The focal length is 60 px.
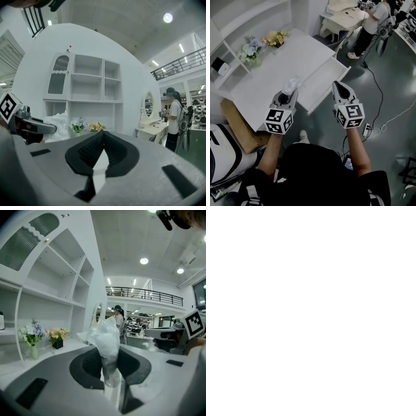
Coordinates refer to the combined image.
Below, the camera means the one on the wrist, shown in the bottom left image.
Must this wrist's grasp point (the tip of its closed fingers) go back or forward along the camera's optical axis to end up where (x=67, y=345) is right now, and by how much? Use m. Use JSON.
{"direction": "forward", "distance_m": 0.530}

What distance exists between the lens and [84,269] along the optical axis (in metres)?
0.848

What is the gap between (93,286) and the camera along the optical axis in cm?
136.2

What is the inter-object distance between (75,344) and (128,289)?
475.0 centimetres

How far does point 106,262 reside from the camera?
423.9 cm

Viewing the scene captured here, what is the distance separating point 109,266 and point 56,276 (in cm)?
515.7

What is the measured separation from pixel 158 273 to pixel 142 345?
17.765 ft

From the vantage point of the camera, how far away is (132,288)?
13.498ft

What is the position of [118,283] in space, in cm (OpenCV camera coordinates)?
(145.8, -287.8, 537.7)

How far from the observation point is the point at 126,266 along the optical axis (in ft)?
12.646

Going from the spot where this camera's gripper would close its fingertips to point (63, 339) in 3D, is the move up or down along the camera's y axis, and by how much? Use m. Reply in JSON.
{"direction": "down", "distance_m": 0.173}

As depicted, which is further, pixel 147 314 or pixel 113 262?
pixel 113 262

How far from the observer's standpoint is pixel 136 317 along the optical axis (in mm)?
3788

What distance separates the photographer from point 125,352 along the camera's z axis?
7.2cm

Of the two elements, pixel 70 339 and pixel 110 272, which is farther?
pixel 110 272

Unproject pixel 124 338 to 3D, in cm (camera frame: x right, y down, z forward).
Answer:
(54.4, 66.1, 141.9)

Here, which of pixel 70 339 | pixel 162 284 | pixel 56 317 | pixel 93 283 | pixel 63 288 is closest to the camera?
pixel 63 288

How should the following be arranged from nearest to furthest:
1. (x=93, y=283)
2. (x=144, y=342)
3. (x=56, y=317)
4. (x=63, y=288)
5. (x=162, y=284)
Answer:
1. (x=63, y=288)
2. (x=56, y=317)
3. (x=93, y=283)
4. (x=144, y=342)
5. (x=162, y=284)

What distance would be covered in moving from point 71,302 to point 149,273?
5644 mm

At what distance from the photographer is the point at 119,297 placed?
412.6 centimetres

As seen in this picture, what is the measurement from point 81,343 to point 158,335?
0.880m

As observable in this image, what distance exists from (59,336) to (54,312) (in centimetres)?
34.8

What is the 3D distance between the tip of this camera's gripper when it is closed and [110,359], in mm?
35

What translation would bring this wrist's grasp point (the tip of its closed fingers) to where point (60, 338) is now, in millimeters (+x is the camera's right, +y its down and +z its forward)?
(-390, 162, 338)

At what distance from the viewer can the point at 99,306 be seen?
6.283 feet

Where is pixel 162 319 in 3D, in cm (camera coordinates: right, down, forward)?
(605.6, 68.2, 447.7)

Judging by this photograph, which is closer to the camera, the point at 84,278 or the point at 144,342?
the point at 84,278
